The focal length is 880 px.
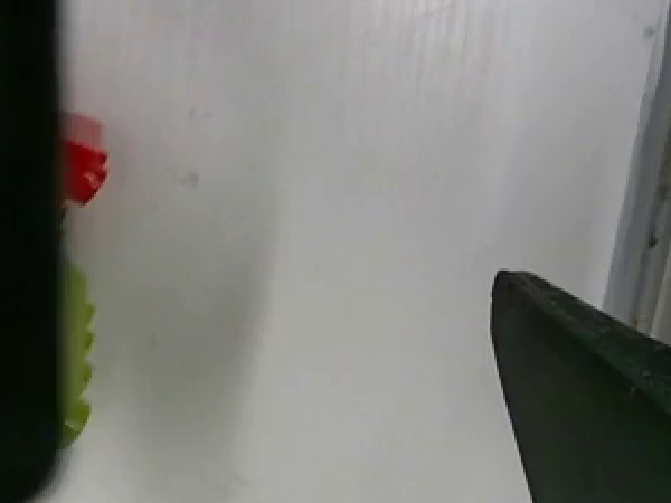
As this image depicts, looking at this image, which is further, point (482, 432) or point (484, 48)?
point (482, 432)

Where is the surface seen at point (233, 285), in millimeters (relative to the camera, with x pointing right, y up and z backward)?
(-26, -8, -219)

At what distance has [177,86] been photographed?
19.8cm

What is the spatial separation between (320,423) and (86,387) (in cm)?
6.3

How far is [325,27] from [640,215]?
0.10 metres

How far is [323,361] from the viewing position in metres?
0.23

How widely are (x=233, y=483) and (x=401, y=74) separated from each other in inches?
4.58

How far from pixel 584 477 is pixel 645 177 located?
14.6cm

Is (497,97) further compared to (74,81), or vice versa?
(497,97)

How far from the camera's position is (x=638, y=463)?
9.3 cm

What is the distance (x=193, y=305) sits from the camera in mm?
218

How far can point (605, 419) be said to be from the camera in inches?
3.96

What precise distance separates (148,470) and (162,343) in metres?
0.04

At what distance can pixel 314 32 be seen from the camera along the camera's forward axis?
20.2 cm

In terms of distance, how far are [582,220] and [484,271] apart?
29 mm

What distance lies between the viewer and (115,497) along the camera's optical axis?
0.23 meters

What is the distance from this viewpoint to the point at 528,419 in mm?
129

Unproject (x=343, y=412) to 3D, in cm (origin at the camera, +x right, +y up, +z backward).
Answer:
(0.2, -4.3, -23.8)

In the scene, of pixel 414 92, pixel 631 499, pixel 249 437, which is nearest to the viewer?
pixel 631 499

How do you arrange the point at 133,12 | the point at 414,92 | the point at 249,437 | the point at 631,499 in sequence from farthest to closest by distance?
the point at 249,437 > the point at 414,92 > the point at 133,12 > the point at 631,499

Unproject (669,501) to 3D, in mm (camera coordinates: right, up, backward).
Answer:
(31, -23, -86)

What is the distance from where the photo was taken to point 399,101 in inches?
8.38

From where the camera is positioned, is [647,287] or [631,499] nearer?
[631,499]
